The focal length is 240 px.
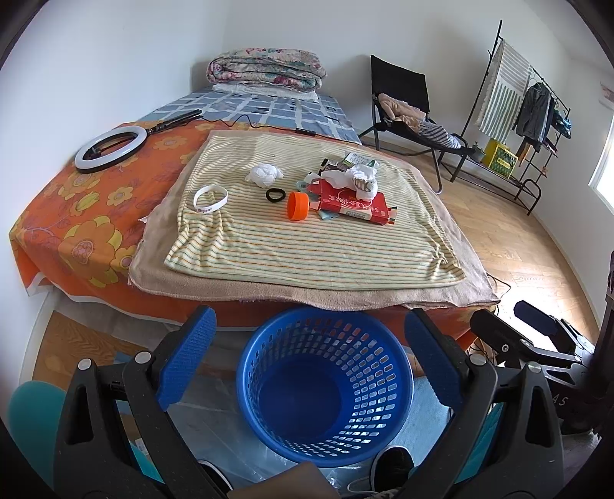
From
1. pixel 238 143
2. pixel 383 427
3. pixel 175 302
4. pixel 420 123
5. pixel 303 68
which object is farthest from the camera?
pixel 420 123

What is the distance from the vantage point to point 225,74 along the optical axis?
1119 mm

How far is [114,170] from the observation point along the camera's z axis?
0.420 metres

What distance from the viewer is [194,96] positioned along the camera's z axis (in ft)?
3.584

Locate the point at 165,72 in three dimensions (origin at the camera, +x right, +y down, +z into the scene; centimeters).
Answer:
(-73.6, -87.4, 81.6)

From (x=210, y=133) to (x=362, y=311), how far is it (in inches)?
24.08

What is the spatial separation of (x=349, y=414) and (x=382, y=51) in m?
2.251

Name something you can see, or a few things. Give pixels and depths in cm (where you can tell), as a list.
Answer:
- red box (354, 204): 41.7 cm
- black hair tie (276, 195)
- white tissue ball (264, 174): 42.3 cm
- empty blue basket (324, 384): 47.8 cm
- orange cap (297, 206): 36.0 cm
- crumpled white bag (354, 178): 40.3 cm

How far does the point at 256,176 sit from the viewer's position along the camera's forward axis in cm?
41.9

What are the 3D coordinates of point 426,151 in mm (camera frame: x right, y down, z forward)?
(951, -724, 1623)

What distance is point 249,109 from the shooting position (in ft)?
3.111

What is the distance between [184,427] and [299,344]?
330mm

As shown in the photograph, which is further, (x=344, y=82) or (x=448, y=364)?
(x=344, y=82)

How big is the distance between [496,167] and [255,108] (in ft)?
6.929

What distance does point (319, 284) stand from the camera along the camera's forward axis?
1.028ft

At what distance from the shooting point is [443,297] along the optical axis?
348mm

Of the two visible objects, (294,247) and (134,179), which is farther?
(134,179)

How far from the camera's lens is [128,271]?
0.260 m
